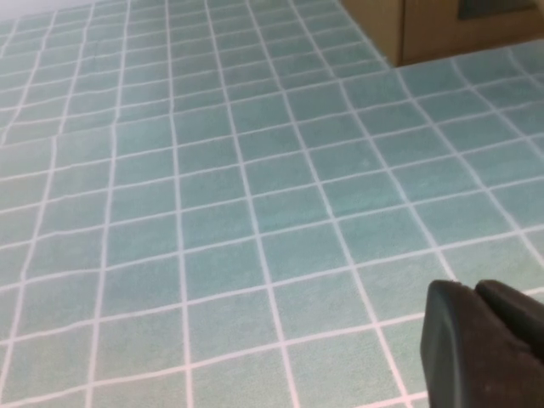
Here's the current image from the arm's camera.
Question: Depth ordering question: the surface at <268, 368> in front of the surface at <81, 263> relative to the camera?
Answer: Yes.

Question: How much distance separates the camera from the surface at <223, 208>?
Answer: 0.357 m.

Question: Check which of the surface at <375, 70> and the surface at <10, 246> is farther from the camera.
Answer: The surface at <375, 70>.

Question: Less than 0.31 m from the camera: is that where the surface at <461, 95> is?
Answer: No.

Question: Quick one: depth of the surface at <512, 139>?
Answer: 0.368 m.

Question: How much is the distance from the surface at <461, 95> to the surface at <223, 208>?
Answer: 0.216 m.

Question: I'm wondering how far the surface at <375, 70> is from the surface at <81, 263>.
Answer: 0.301 m.

